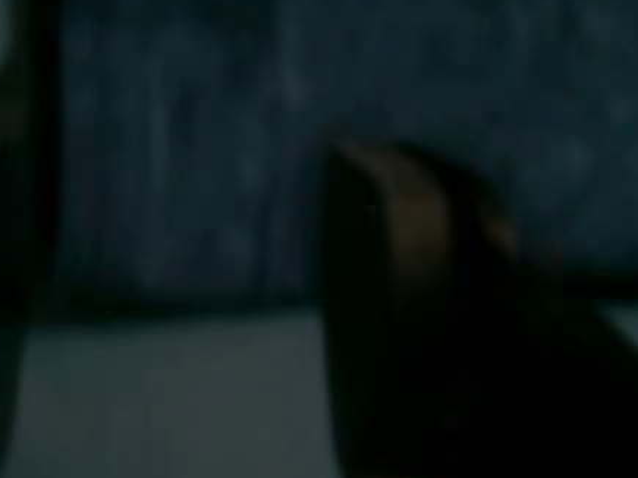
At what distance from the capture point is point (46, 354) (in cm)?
17.6

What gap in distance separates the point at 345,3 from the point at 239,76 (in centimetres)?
3.4

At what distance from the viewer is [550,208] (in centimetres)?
21.0

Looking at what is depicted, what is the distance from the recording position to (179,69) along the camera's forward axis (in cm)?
19.5

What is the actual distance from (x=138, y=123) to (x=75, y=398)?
67 mm

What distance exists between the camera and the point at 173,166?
19.0 cm

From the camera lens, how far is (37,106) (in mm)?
185

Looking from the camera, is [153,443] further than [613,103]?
No

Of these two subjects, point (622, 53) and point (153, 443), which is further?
point (622, 53)

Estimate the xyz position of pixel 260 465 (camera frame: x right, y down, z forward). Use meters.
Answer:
(-0.014, 0.053, 0.183)

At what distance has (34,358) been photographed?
175mm

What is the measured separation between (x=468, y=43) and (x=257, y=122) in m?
0.06

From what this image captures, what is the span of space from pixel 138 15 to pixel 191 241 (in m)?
0.06

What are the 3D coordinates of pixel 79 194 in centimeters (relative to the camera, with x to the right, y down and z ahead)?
(-5.7, -1.1, 18.4)

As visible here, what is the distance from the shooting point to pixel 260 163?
0.20 meters

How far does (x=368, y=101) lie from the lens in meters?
0.20

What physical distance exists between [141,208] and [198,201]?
0.045 ft

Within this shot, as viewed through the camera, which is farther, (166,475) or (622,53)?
(622,53)

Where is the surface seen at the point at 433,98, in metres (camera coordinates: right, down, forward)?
(0.027, -0.035, 0.208)

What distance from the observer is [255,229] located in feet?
0.63
